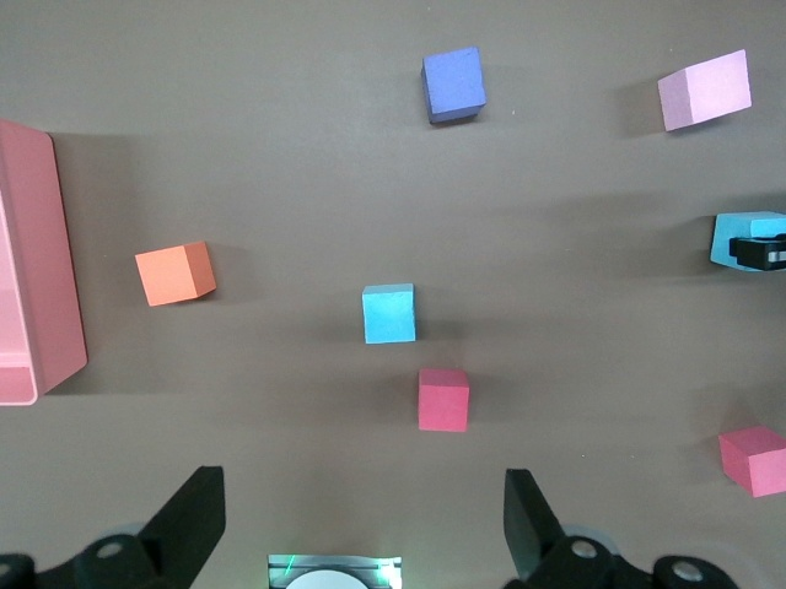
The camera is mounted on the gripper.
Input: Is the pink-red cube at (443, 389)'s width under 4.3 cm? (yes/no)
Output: No.
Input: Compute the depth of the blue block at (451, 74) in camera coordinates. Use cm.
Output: 49.8
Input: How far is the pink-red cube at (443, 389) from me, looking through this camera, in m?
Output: 0.568
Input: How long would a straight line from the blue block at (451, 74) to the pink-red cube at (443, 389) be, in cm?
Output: 35.1
